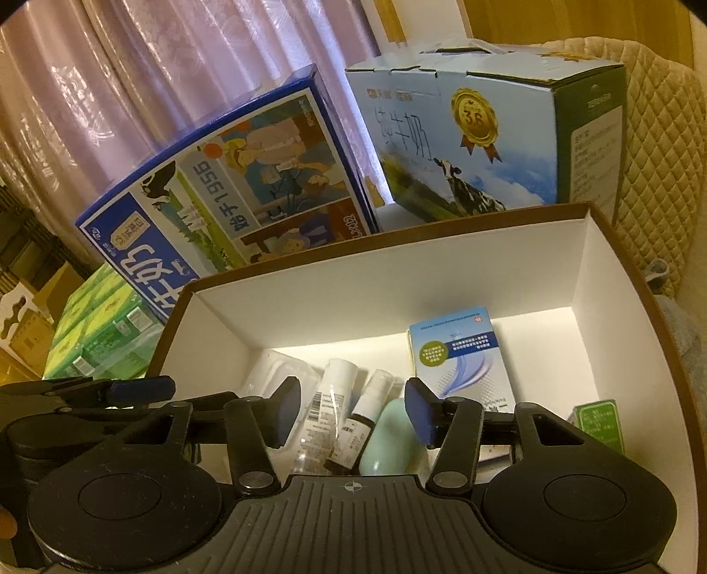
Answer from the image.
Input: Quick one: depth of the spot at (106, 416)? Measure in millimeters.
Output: 111 mm.
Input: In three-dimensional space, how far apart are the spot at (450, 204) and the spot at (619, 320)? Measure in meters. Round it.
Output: 0.20 m.
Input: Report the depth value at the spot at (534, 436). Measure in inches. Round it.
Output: 3 in.
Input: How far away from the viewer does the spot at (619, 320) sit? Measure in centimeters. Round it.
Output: 16 cm.
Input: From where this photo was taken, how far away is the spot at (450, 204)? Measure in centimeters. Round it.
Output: 32 cm.
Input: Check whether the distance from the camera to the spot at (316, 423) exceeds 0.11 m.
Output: Yes.
